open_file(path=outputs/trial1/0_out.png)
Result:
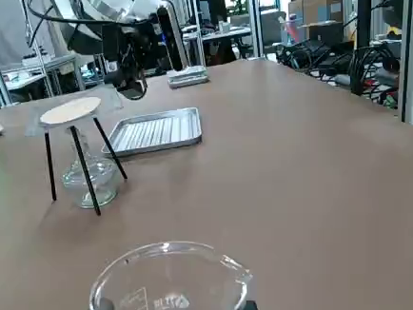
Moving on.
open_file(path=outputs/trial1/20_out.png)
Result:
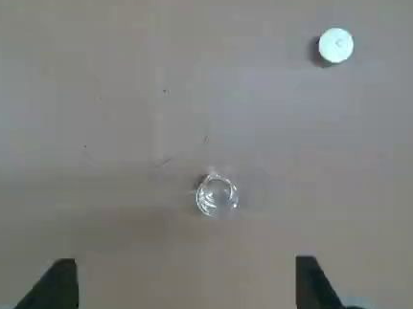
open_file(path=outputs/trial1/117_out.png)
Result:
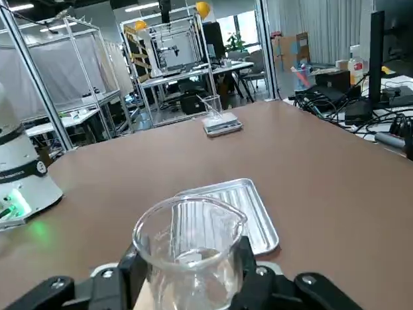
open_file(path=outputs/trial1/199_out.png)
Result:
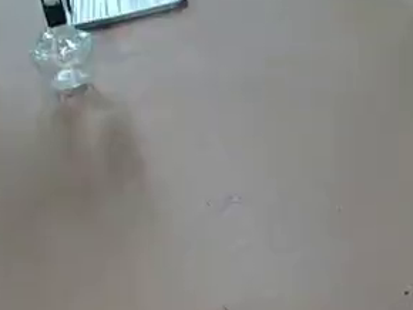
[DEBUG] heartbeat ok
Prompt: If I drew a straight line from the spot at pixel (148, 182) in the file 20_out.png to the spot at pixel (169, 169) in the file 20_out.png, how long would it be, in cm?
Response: 4.2 cm

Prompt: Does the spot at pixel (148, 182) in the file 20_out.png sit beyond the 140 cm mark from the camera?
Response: no

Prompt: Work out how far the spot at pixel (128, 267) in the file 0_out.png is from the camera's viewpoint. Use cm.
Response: 16.1 cm

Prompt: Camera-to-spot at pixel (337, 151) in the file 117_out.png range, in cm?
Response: 70.0 cm

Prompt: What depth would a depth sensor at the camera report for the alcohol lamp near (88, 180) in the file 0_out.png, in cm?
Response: 47.8 cm

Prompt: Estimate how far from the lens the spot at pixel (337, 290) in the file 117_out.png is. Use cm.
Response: 9.2 cm

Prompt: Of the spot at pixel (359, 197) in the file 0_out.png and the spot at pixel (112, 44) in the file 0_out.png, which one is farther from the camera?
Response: the spot at pixel (112, 44) in the file 0_out.png

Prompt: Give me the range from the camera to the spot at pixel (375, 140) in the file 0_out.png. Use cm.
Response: 58.4 cm

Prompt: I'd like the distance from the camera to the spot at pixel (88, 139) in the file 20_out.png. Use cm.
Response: 60.1 cm

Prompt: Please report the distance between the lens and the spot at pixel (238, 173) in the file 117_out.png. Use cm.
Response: 71.0 cm

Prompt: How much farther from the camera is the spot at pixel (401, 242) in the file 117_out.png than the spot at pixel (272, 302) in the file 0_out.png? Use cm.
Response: 9.6 cm

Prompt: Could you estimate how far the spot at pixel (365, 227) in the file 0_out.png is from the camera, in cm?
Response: 37.1 cm

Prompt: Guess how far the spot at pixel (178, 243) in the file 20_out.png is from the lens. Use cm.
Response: 61.2 cm

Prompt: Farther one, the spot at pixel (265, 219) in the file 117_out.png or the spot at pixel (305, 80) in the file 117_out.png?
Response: the spot at pixel (305, 80) in the file 117_out.png

